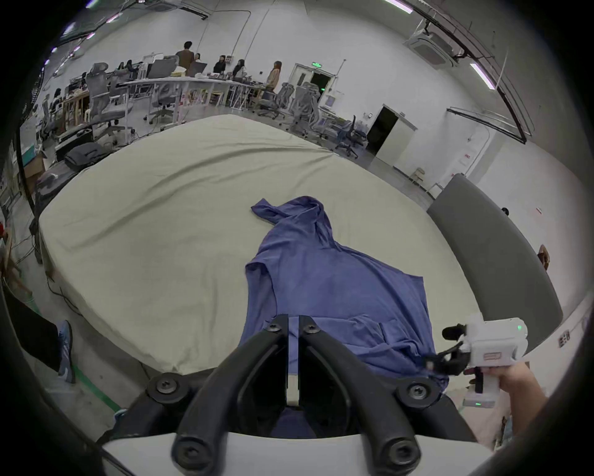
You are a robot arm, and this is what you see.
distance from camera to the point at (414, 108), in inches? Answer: 174.0in
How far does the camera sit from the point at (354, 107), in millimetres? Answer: 5018mm
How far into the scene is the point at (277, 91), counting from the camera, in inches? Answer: 150.3in
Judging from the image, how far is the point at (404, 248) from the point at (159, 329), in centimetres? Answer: 79.4cm
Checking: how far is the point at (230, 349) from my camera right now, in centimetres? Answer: 22.1cm
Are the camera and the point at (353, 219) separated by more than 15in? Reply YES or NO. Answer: YES
